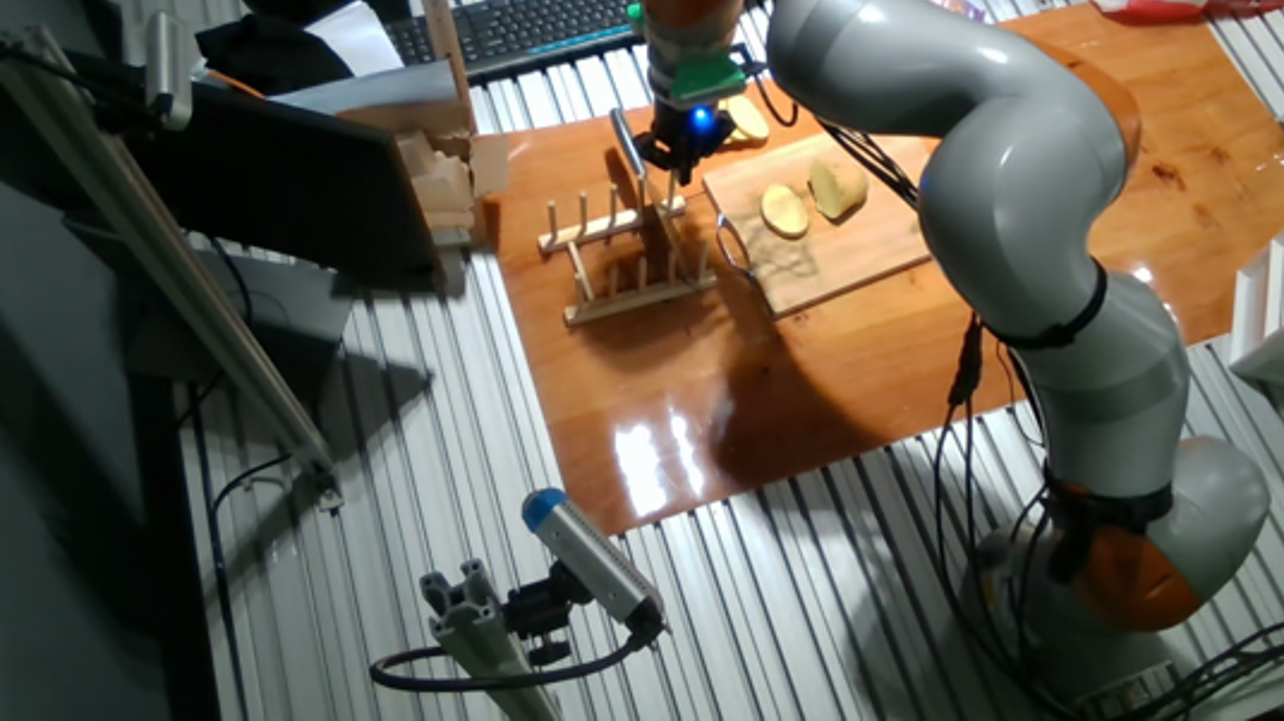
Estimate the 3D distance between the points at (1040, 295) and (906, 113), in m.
0.198
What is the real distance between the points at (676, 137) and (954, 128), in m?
0.406
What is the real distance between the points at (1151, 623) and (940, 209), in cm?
42.5
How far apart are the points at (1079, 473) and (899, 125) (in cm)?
34.0
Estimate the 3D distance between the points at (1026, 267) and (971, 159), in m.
0.093
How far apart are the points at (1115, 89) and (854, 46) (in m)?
0.215
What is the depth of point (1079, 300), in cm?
85.7
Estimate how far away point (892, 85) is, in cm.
90.4
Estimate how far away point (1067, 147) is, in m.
0.830
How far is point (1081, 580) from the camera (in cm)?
96.7
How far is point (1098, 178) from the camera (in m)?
0.842
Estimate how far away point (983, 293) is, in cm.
85.8
